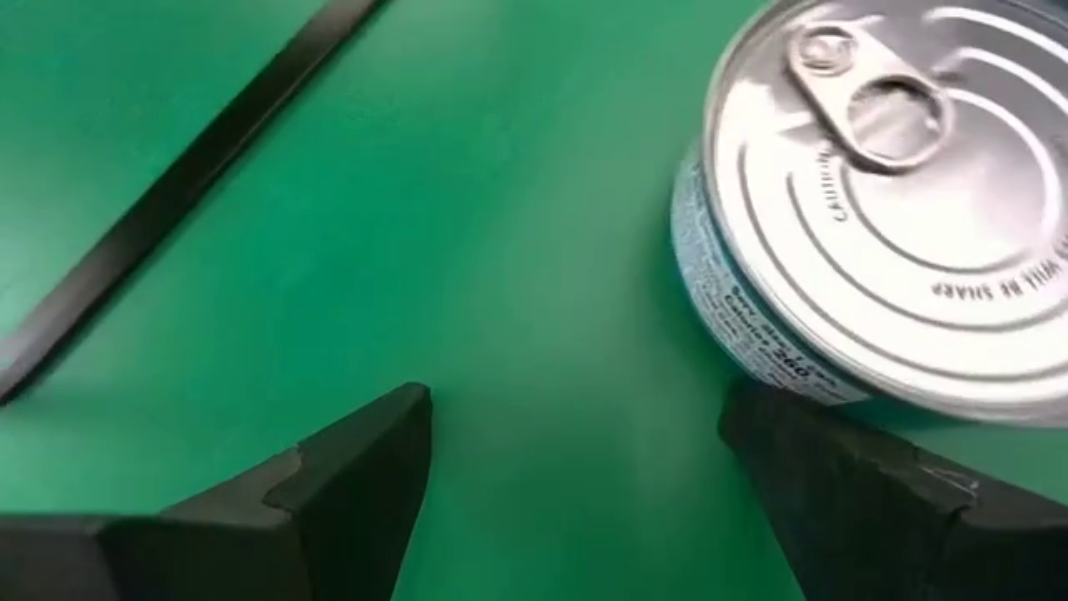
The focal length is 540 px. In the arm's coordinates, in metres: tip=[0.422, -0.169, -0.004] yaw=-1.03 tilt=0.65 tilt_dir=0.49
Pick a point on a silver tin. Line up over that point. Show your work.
Silver tin: pixel (895, 199)
Where the gripper would land: (588, 400)
Offset right in the image ≈ 0.045 m
Offset up in the image ≈ 0.026 m
Image right, in the arm's axes = (cos(yaw), sin(yaw)) = (cos(-1.03), sin(-1.03)) = (0.515, -0.857)
Image up, in the arm's axes = (-sin(yaw), cos(yaw)) = (0.857, 0.515)
Move = offset right × image right + offset up × image up = 0.045 × (0.515, -0.857) + 0.026 × (0.857, 0.515) = (0.045, -0.025) m
New position = tip + move = (0.422, -0.169) + (0.045, -0.025) = (0.467, -0.194) m
Distance to move = √(0.045² + (-0.025)²) = 0.051 m
Lined up already (within 0.02 m)? 0.051 ≥ 0.02, so no
